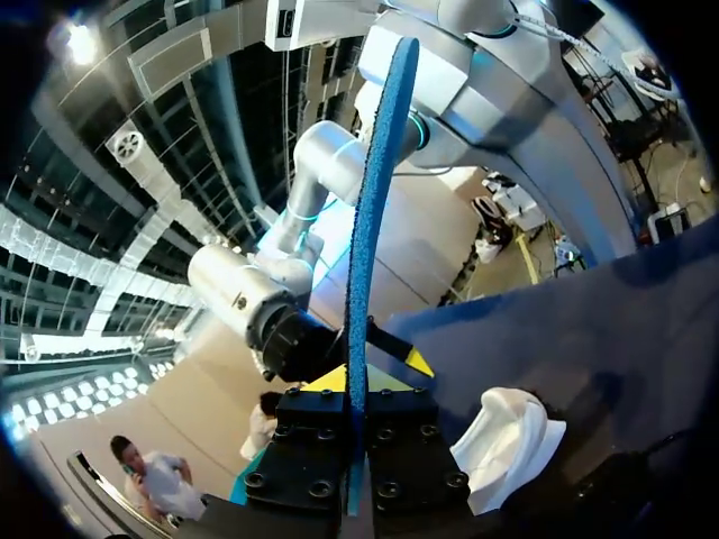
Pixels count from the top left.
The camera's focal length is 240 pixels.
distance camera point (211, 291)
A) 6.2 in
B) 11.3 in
B
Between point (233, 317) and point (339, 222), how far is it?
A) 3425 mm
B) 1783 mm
B
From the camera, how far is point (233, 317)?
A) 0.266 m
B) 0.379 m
A
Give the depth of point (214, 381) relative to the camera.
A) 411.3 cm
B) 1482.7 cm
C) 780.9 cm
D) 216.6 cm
D
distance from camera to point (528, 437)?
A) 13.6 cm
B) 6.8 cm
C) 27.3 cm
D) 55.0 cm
A
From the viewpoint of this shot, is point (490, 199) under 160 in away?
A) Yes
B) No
A
